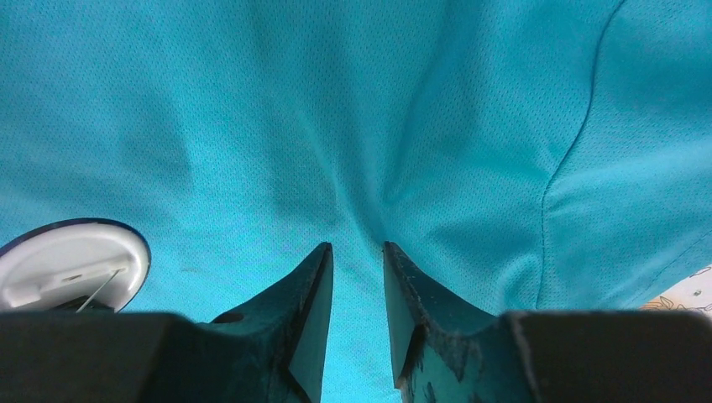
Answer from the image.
Operator: For this image, determine the depth of the spot at [473, 282].
Robot: Approximately 17.0 centimetres.
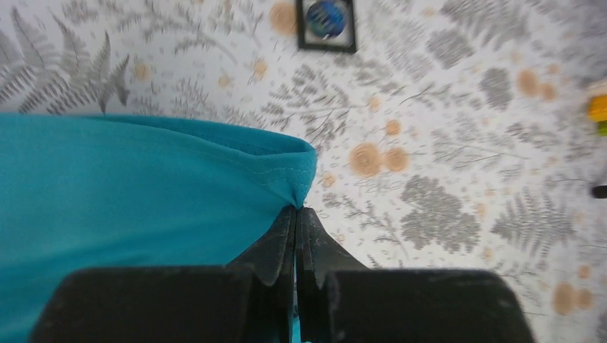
Operator: For this image, determine the depth of the spot at [334, 88].
Robot: Approximately 35.2 centimetres.
